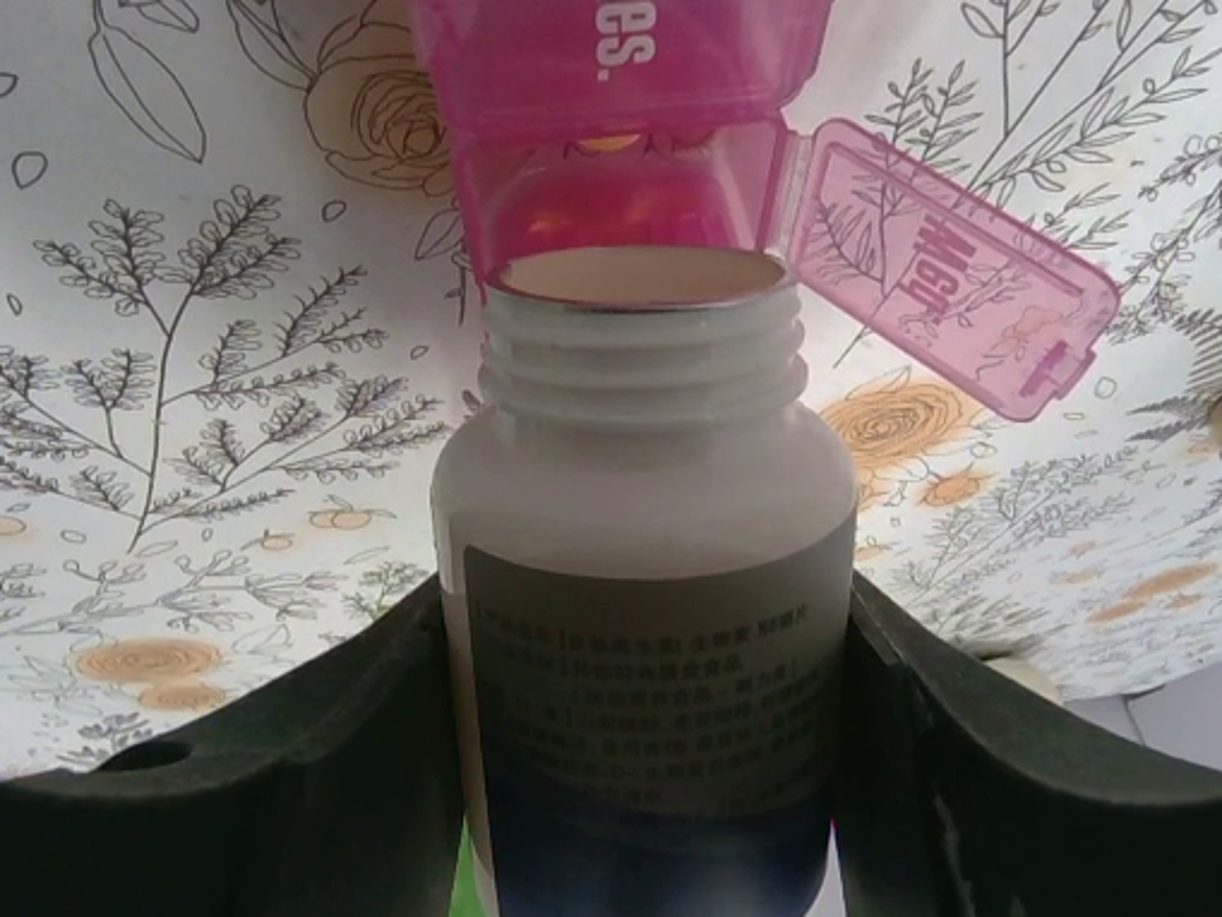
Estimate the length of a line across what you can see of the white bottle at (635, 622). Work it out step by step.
Real span ≈ 4.5 cm
Edges: (447, 622), (843, 622)
Apparent span = 843 - 447 = 396 px
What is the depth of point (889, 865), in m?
0.098
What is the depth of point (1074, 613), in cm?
44.1
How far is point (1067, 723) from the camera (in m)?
0.082
